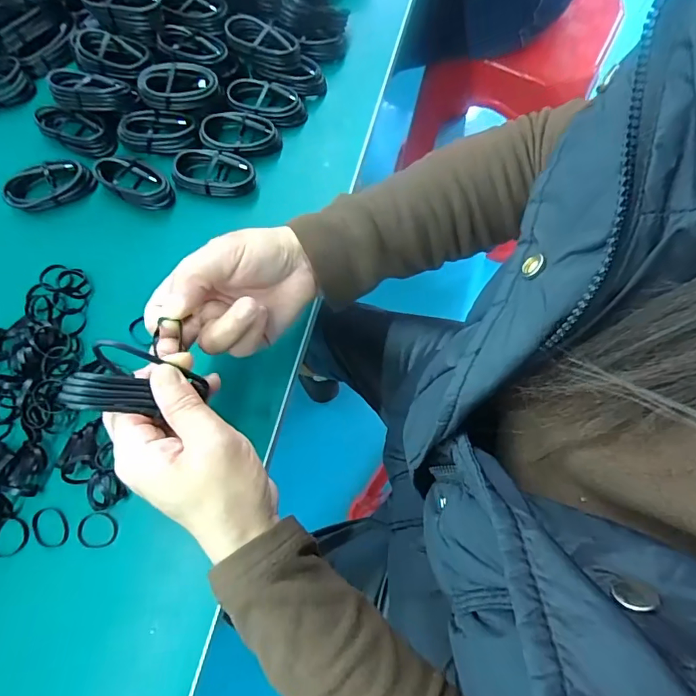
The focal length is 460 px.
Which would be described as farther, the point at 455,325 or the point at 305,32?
the point at 455,325

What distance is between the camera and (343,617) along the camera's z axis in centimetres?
24.5

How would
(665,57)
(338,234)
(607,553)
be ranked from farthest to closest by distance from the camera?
(338,234) > (665,57) > (607,553)

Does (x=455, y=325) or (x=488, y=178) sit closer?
(x=488, y=178)

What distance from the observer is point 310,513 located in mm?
916

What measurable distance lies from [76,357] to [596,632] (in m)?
0.382

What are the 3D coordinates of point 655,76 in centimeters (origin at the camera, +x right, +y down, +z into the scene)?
(10.6, -9.4, 16.0)

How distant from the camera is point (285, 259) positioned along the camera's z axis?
301 mm

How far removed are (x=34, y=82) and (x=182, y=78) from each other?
16.0 centimetres

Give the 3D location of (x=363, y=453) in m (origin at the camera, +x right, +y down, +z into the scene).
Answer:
(0.034, 0.230, 1.008)

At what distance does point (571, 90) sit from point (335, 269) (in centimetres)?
77.9

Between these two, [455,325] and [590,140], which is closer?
[590,140]

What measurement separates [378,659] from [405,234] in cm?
25.7

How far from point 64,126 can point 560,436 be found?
50.3 cm

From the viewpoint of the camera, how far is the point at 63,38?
0.459 metres

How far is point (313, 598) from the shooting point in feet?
0.782

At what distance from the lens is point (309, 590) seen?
0.785 feet

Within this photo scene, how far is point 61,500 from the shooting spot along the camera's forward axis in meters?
0.342

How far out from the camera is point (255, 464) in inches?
9.73

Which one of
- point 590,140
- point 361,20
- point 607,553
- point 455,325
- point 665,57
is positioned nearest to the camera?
point 607,553

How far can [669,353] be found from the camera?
0.533 feet

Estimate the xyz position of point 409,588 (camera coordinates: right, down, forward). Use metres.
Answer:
(0.052, 0.201, 0.389)
